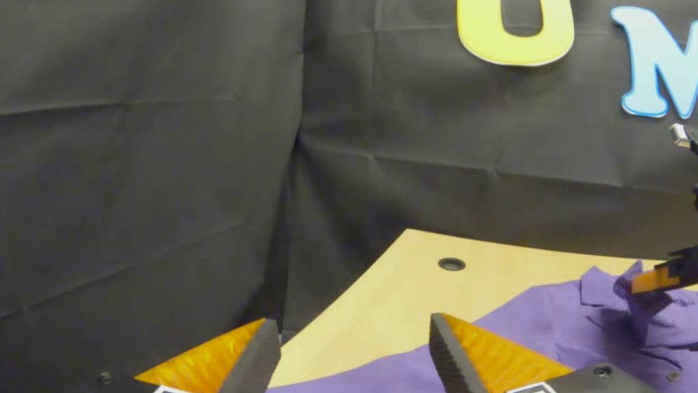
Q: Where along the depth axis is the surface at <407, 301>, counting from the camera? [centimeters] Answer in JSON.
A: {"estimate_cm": 49}
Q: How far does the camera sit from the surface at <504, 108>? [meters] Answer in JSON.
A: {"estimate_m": 0.70}
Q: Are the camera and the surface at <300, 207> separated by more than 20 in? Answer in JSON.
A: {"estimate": true}
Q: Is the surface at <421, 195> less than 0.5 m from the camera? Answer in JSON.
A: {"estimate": false}
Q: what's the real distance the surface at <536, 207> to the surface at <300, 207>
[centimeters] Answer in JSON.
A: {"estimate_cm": 77}
